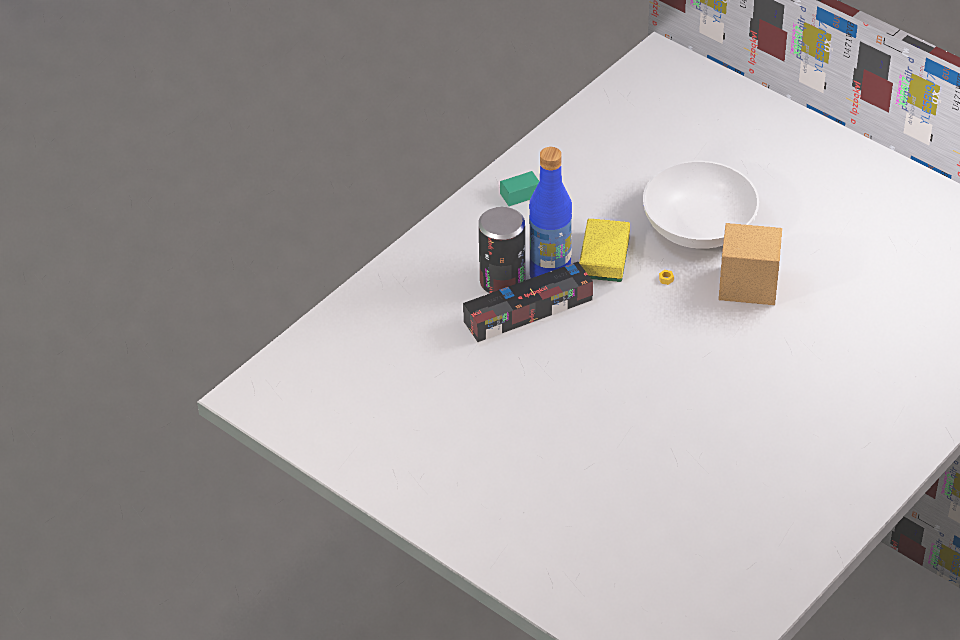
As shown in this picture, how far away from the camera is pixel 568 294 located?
10.767ft

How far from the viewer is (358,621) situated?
13.174ft

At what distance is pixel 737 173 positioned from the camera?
342.3 cm

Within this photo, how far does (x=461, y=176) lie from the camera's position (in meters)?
4.805

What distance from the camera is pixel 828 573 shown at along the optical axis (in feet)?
9.733

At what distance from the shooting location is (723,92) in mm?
3627

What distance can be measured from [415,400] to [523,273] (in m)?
0.263

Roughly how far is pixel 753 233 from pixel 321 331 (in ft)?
2.054

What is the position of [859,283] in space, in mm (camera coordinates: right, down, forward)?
(544, -52, 3329)

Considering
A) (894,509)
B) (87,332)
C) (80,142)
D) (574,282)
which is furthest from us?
(80,142)

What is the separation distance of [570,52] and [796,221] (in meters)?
1.735

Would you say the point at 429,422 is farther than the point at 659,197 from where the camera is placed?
No

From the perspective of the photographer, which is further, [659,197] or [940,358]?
[659,197]

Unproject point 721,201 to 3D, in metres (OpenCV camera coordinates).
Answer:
(0.358, -0.176, 3.440)

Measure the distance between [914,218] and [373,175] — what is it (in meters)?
1.643

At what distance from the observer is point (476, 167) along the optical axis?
482.3 cm

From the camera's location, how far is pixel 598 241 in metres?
3.355
